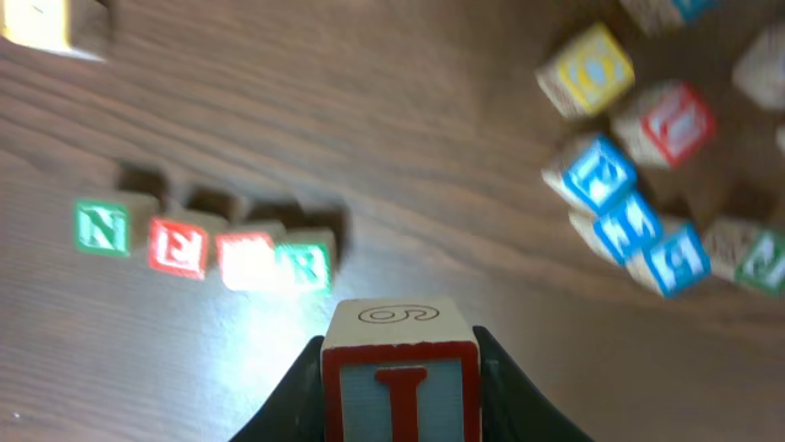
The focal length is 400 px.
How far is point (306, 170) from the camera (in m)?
0.240
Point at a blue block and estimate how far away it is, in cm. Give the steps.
Location: (601, 177)
Endpoints: (580, 199), (621, 155)
Apparent size = √((621 − 580)² + (199 − 155)²) = 60 px
True size ≈ 3.1 cm
Distance = focal length × true size / apparent size = 400 × 3.1 / 60 = 20.7 cm
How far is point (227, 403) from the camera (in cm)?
27.3
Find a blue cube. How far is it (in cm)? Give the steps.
Location: (677, 258)
Endpoints: (654, 276), (703, 247)
Apparent size = √((703 − 654)² + (276 − 247)²) = 57 px
True size ≈ 3.0 cm
Distance = focal length × true size / apparent size = 400 × 3.0 / 57 = 21.1 cm
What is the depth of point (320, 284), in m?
0.224
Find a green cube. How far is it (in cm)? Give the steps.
Location: (762, 269)
Endpoints: (757, 288), (776, 235)
Apparent size = √((776 − 757)² + (288 − 235)²) = 56 px
True size ≈ 3.1 cm
Distance = focal length × true size / apparent size = 400 × 3.1 / 56 = 22.1 cm
